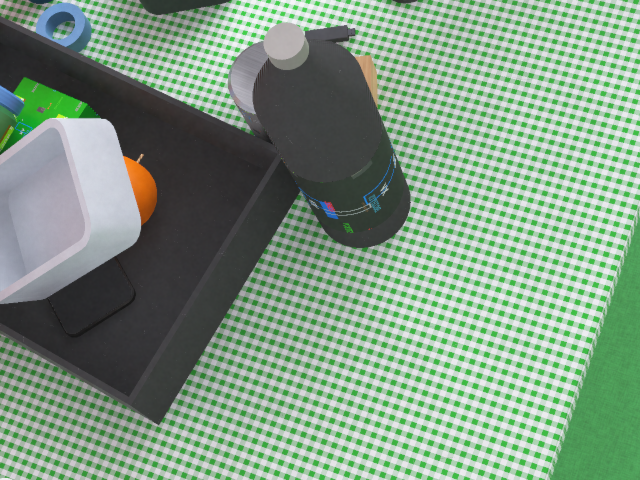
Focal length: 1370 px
camera-to-plug @ x=331, y=33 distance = 1.32 meters
deeper of the bin @ x=55, y=208 and the bottle @ x=331, y=137 = the bin
point x=370, y=266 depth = 1.24 meters
lens-to-point x=86, y=384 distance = 1.25 meters
point x=479, y=334 range from camera = 1.19 meters
spatial distance point x=86, y=384 to the plug @ x=331, y=33 = 0.41 meters
sensor-to-point x=256, y=477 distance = 1.19 meters
proximity winner point x=475, y=468 vs point x=76, y=25 = point x=475, y=468
